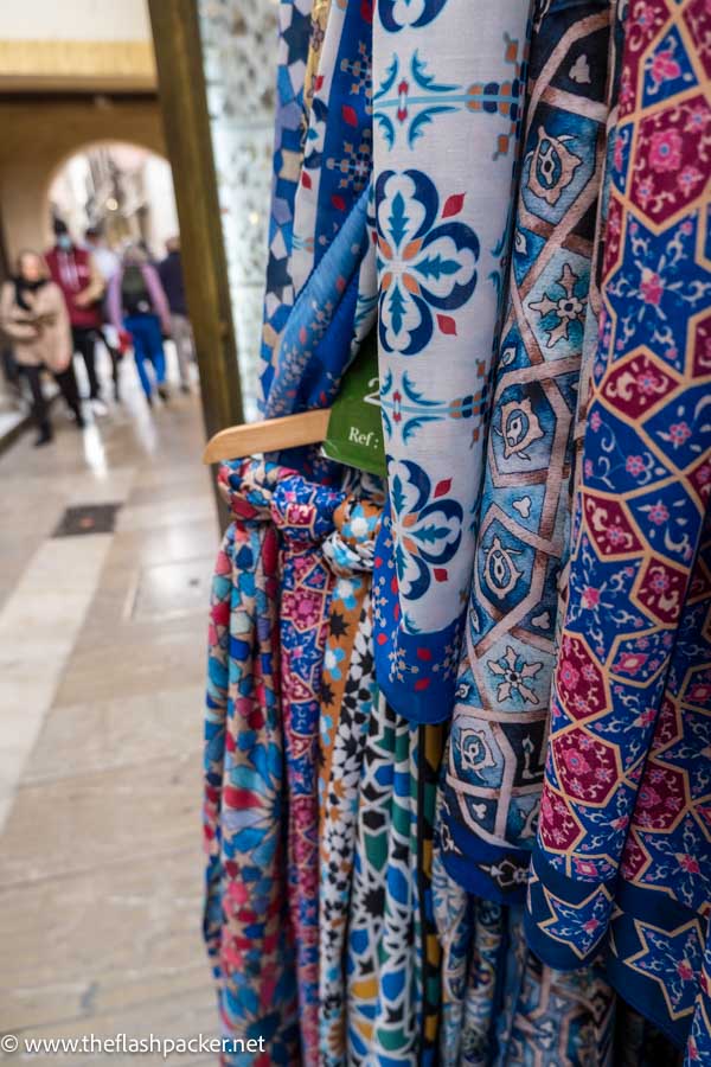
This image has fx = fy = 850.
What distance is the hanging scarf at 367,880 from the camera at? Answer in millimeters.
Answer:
966mm
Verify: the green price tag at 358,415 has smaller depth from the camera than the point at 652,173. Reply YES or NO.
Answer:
NO
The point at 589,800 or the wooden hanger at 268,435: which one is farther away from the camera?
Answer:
the wooden hanger at 268,435
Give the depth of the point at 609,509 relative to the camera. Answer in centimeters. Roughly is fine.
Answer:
58cm
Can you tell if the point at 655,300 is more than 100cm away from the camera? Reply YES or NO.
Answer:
NO
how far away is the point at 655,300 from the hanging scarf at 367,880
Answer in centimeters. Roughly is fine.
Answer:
71cm
